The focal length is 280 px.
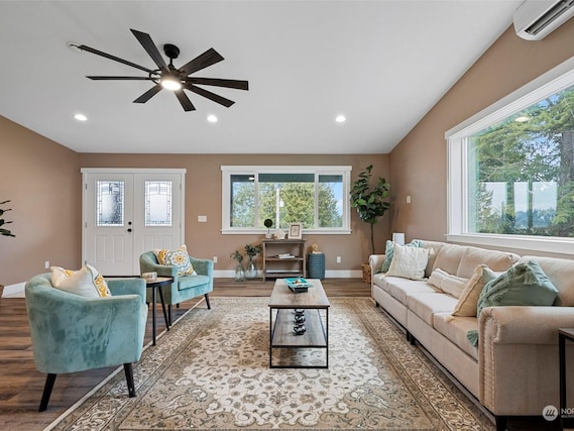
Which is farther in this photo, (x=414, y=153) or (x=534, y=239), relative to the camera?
(x=414, y=153)

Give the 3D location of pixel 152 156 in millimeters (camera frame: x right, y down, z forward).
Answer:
(-2691, -1182, 5808)

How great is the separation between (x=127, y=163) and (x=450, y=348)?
20.0ft

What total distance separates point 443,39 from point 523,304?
2523mm

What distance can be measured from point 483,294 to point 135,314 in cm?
224

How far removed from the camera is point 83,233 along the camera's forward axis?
18.9 ft

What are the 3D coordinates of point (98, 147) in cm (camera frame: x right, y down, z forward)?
(-362, -131, 559)

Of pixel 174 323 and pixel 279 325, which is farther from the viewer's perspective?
pixel 174 323

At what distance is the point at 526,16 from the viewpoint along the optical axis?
2.07 metres

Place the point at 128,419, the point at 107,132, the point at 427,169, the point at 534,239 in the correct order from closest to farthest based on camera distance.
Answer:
the point at 128,419 → the point at 534,239 → the point at 427,169 → the point at 107,132

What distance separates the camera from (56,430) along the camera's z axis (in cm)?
157

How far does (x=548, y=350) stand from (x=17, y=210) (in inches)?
252

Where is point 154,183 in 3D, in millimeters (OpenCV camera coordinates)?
(-2650, -653, 5808)

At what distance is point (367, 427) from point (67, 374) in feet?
7.06

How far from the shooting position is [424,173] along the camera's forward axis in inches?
167

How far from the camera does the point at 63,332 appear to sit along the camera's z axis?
5.65ft

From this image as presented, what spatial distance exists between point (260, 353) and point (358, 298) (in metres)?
2.20

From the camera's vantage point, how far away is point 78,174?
5767mm

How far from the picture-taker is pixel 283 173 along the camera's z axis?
582 cm

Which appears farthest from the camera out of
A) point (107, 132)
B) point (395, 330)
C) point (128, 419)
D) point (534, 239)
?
point (107, 132)

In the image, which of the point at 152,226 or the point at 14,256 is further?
the point at 152,226

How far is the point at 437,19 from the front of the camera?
252cm

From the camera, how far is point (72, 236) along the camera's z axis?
565 centimetres
